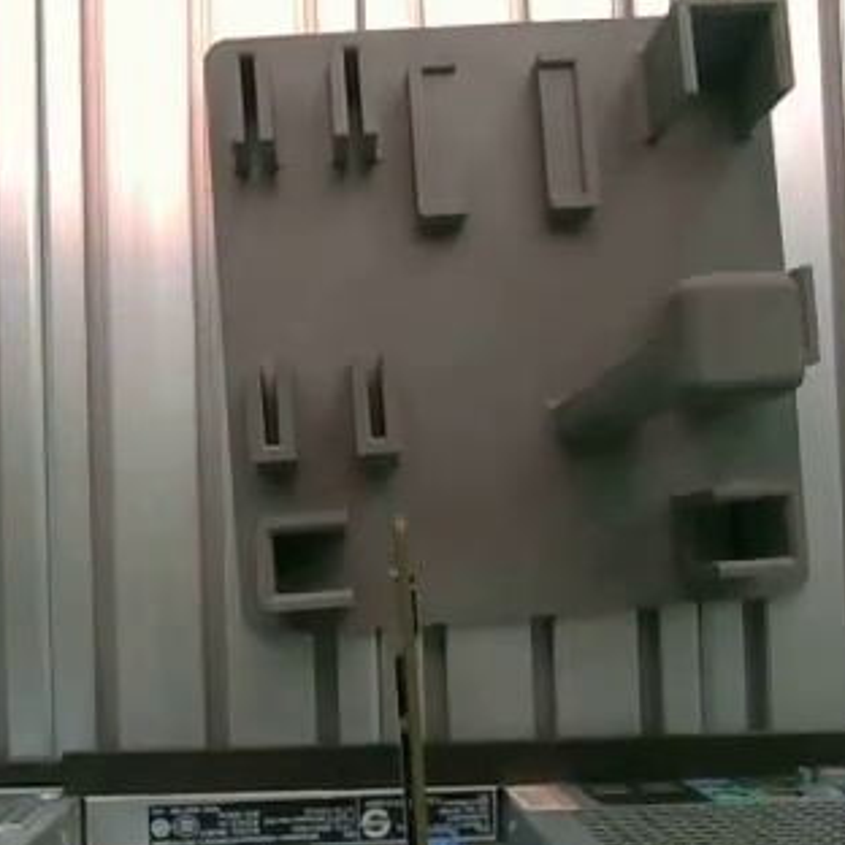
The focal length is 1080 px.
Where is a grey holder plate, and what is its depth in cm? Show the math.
Pixel: (483, 226)
Edges: (490, 29), (541, 612)
Apparent size = sqrt((541 - 490)^2 + (612 - 29)^2) = 585 px
Physical size ≈ 21.5 cm
Depth = focal length * physical size / apparent size = 1080 * 21.5 / 585 = 39.7 cm
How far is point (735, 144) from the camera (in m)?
0.395
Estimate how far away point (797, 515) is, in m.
0.358
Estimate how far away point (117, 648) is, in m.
0.388
